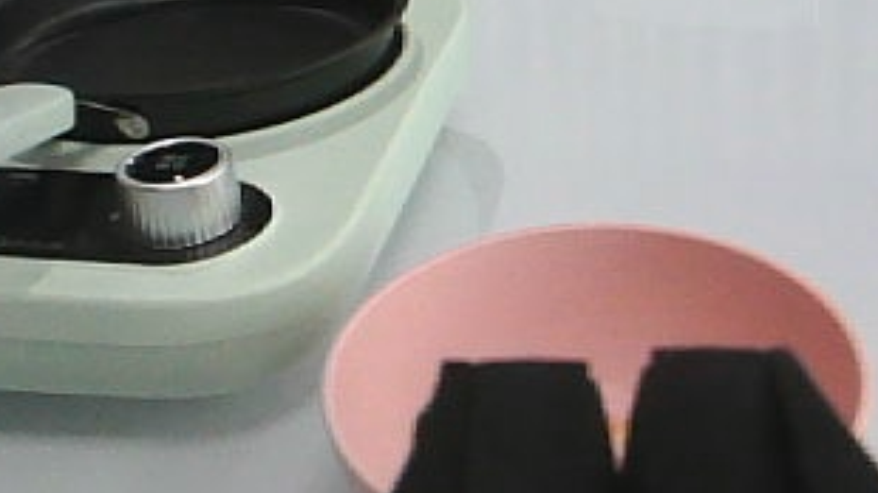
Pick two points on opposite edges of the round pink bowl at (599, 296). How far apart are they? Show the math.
True size ≈ 12.9 cm
Edges: (325, 383), (832, 307)
Size in pixels = √((832 − 325)² + (383 − 307)²) = 513 px
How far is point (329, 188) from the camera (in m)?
0.421
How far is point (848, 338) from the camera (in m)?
0.346
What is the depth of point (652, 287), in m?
0.390
